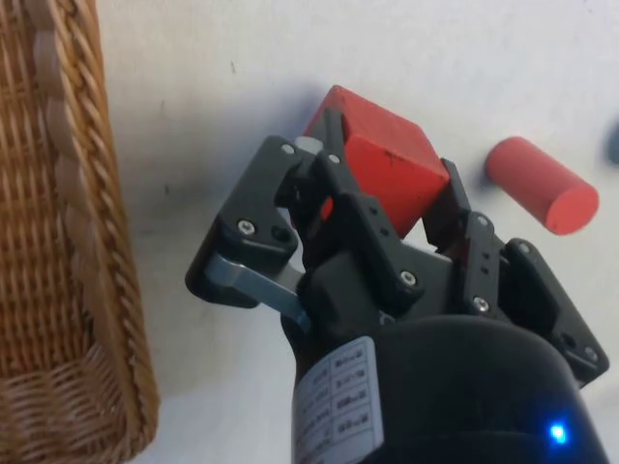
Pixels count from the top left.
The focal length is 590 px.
Input: Tell me the width of the cylinder in the real world.
[1] 29 mm
[2] 18 mm
[3] 12 mm
[4] 8 mm
Output: [1]
Input: longest dimension the cylinder
[1] 113 mm
[2] 65 mm
Output: [2]
Input: Could you estimate how far the cube is from the camera?
[1] 155 mm
[2] 329 mm
[3] 106 mm
[4] 226 mm
Output: [4]
Input: Compute the norm of the vector from the cube near (387, 159) to the cylinder near (540, 185).
[1] 108 mm
[2] 311 mm
[3] 183 mm
Output: [1]
